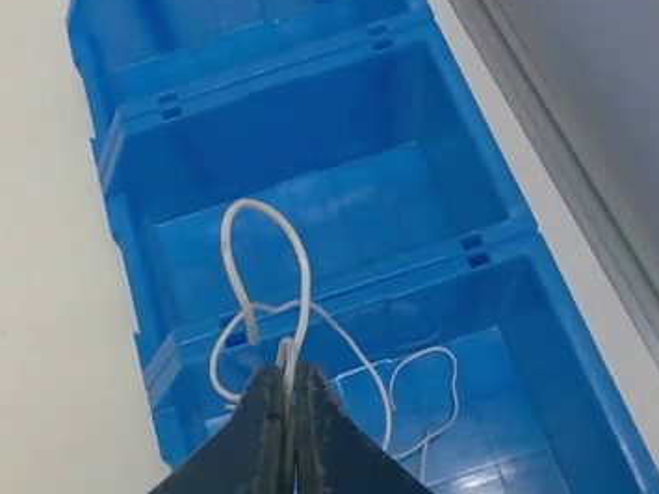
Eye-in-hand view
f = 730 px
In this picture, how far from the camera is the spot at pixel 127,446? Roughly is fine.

0.46 m.

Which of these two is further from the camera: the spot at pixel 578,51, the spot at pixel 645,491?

The spot at pixel 578,51.

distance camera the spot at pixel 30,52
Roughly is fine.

0.62 m.

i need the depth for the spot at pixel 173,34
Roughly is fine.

0.58 m.

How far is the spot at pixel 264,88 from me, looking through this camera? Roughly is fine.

0.44 m.

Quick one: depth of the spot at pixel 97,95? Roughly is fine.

0.52 m.

